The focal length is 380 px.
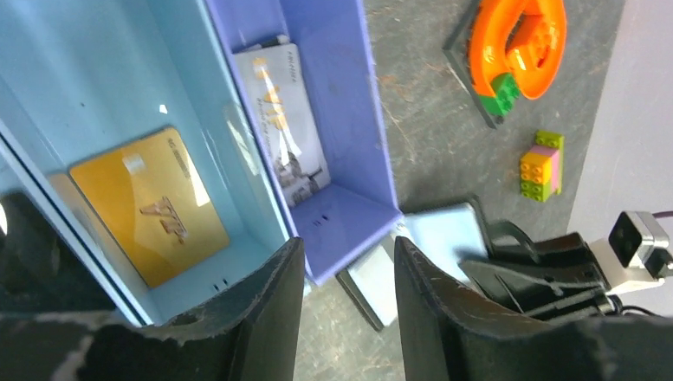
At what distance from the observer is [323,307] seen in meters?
0.34

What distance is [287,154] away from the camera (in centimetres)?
25.2

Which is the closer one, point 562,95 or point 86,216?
point 86,216

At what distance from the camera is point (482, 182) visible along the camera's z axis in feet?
1.43

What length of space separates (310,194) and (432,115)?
14.5 centimetres

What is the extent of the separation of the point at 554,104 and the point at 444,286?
0.49m

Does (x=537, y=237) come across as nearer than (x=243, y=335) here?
No

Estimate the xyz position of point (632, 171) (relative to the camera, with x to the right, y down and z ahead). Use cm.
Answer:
(49.7, -3.1, 60.0)

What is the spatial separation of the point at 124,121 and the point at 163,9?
59 mm

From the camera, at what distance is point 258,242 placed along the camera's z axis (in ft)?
0.80

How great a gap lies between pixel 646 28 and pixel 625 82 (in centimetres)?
8.1

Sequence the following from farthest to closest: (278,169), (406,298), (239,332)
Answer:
(278,169)
(406,298)
(239,332)

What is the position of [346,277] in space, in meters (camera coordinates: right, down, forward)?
(0.009, 0.080, 0.342)

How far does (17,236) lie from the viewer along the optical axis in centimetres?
18.0

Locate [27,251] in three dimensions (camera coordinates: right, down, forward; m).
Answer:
(-0.148, 0.029, 0.184)

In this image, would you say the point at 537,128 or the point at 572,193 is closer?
the point at 537,128

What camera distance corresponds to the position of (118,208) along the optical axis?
7.99 inches

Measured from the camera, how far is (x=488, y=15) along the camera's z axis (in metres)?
0.31

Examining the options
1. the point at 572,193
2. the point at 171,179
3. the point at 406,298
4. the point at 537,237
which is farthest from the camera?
the point at 572,193

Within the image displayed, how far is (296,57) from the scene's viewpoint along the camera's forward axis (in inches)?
9.18

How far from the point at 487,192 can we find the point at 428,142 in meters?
0.15

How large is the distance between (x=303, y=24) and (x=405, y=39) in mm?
111

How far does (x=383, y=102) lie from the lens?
30.2cm
